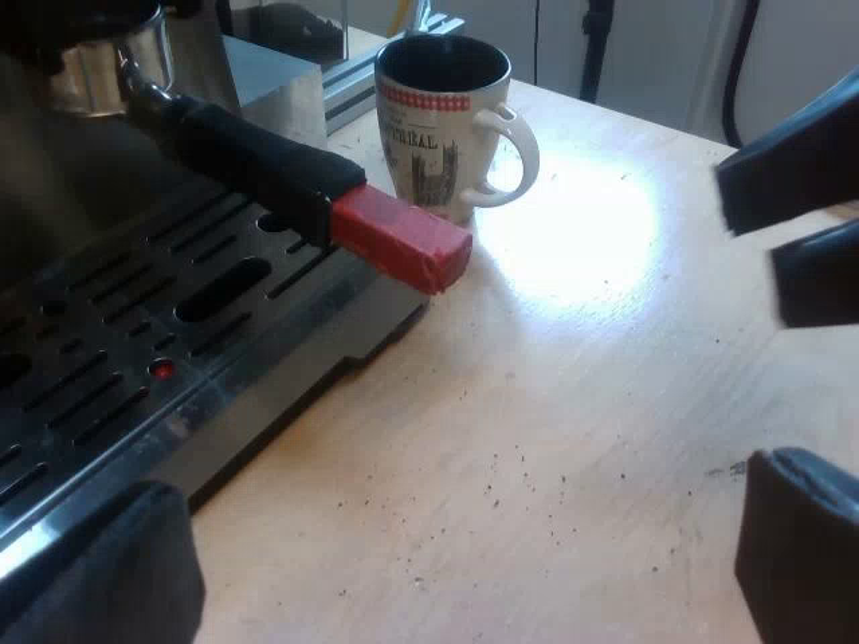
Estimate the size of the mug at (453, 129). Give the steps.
Actual size ≈ 11.0 cm
Edges: (422, 35), (479, 206)
Size in pixels = √((479 - 422)² + (206 - 35)²) = 180 px
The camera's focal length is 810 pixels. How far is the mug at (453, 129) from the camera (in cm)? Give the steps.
Distance from the camera = focal length · actual size / size in pixels = 810 · 11.0 / 180 = 49.5 cm
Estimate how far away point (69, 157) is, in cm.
39.3
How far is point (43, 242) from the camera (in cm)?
39.6
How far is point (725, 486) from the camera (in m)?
0.384
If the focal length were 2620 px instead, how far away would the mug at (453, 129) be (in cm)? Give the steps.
Distance from the camera = focal length · actual size / size in pixels = 2620 · 11.0 / 180 = 160.1 cm
